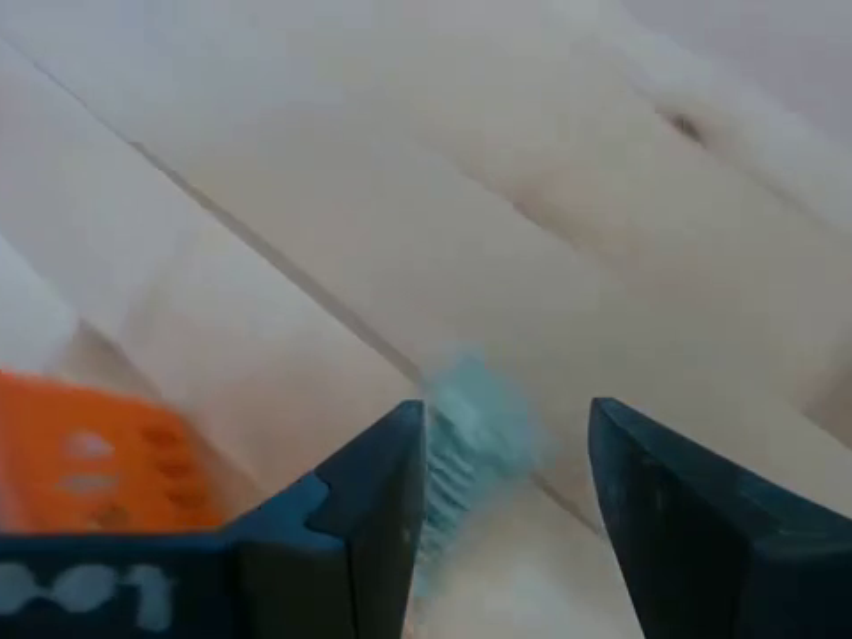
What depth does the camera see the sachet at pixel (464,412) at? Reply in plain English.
It's roughly 121 millimetres from the lens.
